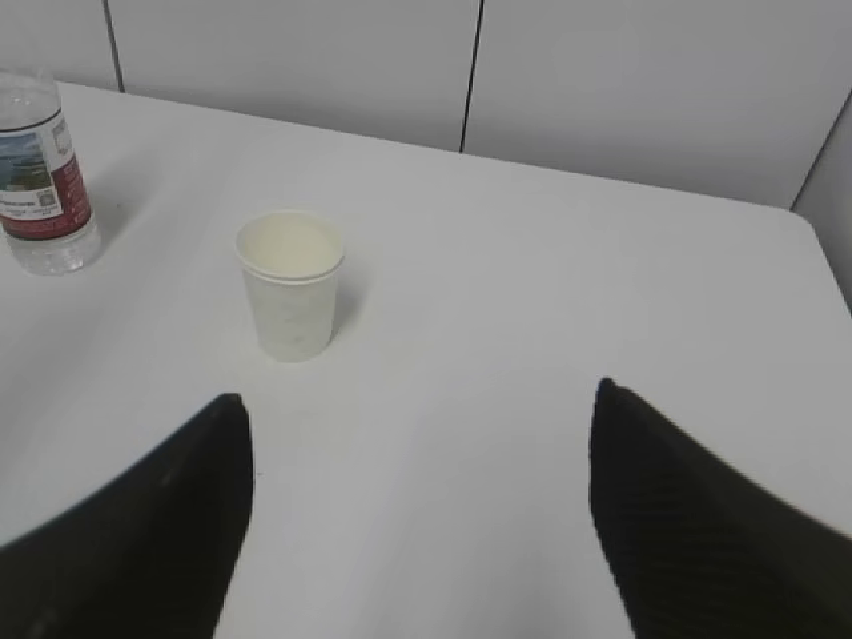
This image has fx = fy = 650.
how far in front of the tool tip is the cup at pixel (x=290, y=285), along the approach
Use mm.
282 mm
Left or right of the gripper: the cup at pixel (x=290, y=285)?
left
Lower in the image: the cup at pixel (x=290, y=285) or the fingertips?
the fingertips
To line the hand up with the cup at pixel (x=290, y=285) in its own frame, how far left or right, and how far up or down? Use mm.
left by 78 mm; down by 92 mm
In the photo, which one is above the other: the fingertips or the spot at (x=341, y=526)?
the fingertips
